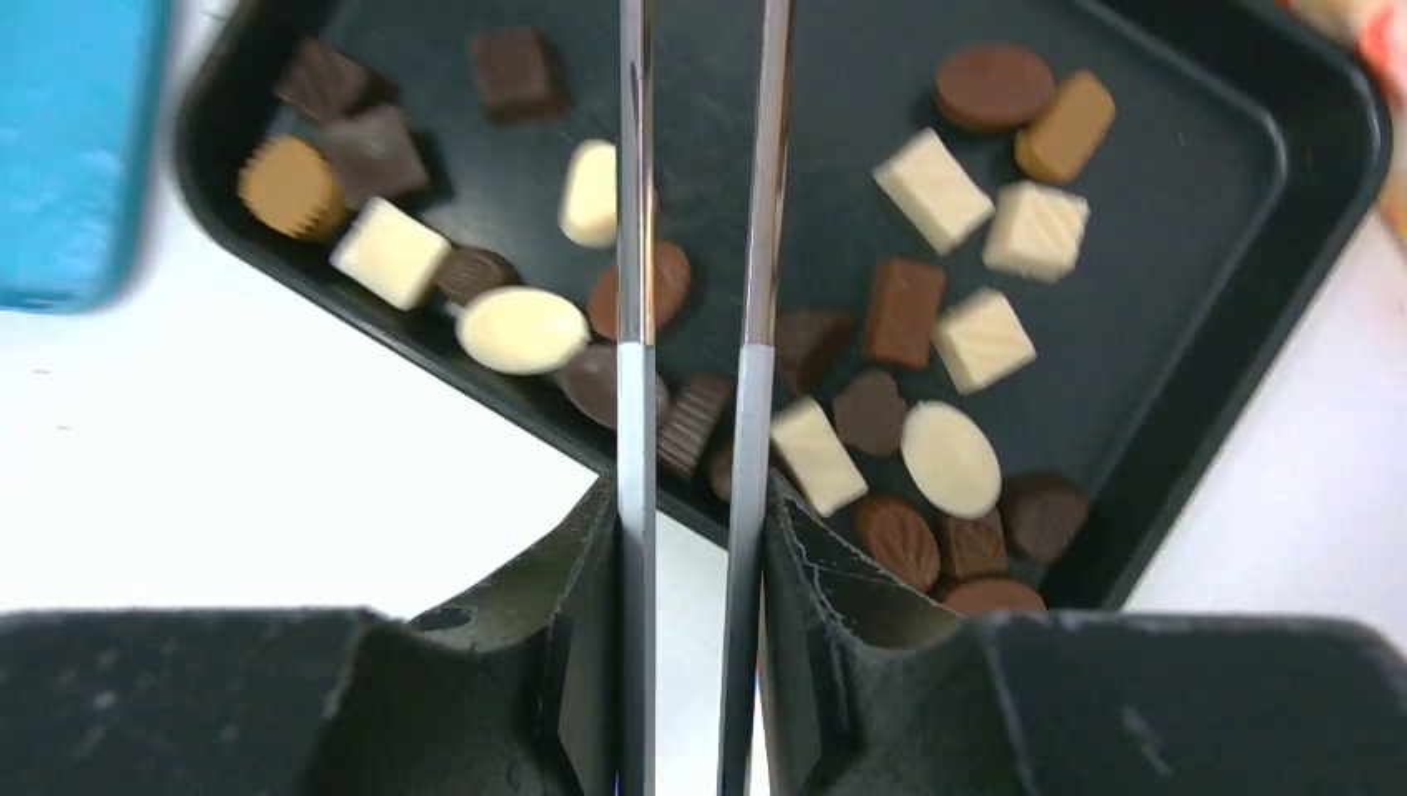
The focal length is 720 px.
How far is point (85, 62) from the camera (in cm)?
23.9
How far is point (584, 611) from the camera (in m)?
0.078
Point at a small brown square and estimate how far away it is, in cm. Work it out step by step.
Pixel: (515, 57)
Opposite edges: (476, 84), (556, 66)
Size in pixels = sqrt((556 - 476)^2 + (84 - 66)^2) = 82 px
Physical size ≈ 2.6 cm
Depth = focal length * physical size / size in pixels = 720 * 2.6 / 82 = 22.8 cm
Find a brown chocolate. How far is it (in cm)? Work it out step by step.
Pixel: (906, 294)
Opposite edges: (892, 363), (914, 261)
Size in pixels = sqrt((914 - 892)^2 + (363 - 261)^2) = 104 px
Physical size ≈ 3.4 cm
Depth = focal length * physical size / size in pixels = 720 * 3.4 / 104 = 23.5 cm
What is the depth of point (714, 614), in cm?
25.3
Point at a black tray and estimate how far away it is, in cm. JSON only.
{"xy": [1228, 183], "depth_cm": 25.1}
